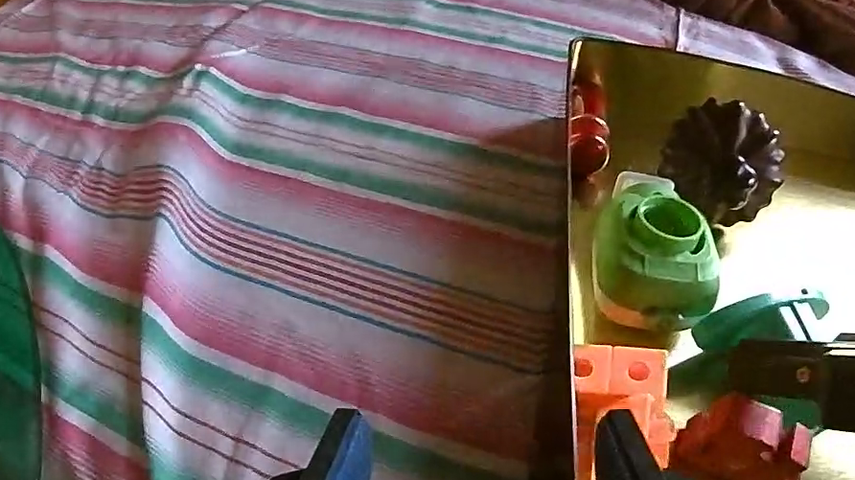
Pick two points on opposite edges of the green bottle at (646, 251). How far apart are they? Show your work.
Physical size ~ 5.0 cm
Endpoints: (592, 251), (717, 251)
Apparent size = 717 - 592 = 125 px
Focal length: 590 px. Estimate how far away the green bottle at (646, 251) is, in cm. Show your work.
Depth = focal length * physical size / apparent size = 590 * 5.0 / 125 = 23.6 cm
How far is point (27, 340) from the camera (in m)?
0.215
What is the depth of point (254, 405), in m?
0.210
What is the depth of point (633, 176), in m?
0.263
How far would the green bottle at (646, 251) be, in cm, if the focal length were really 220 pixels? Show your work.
Depth = focal length * physical size / apparent size = 220 * 5.0 / 125 = 8.8 cm
